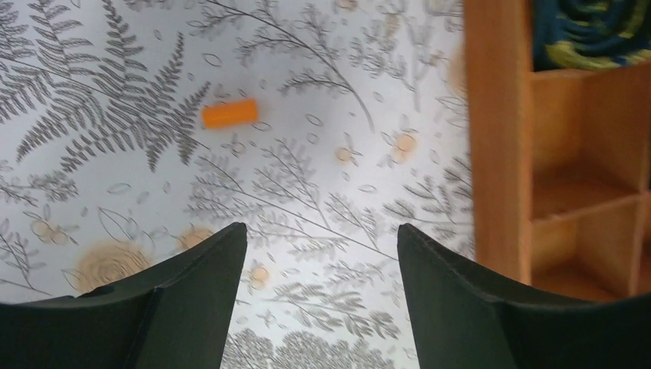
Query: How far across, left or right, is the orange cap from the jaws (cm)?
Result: left: 5.8
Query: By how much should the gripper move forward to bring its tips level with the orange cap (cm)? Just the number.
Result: 7.5
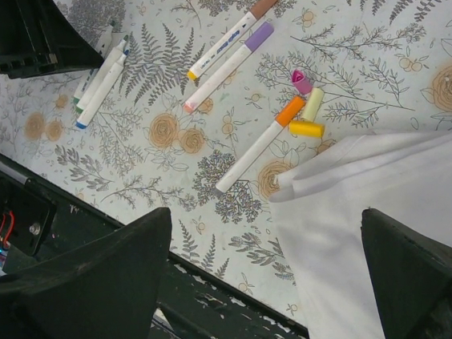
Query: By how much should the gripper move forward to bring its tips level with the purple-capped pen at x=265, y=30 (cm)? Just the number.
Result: 24.7
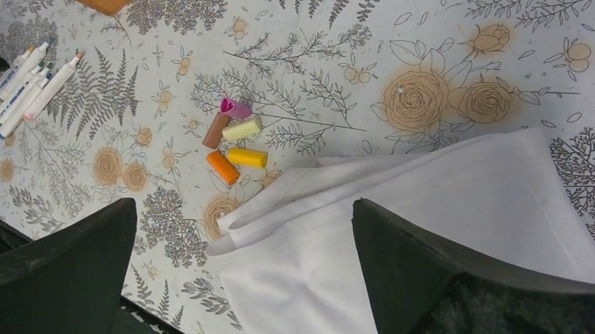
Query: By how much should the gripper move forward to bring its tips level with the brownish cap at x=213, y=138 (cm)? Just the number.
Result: 13.4
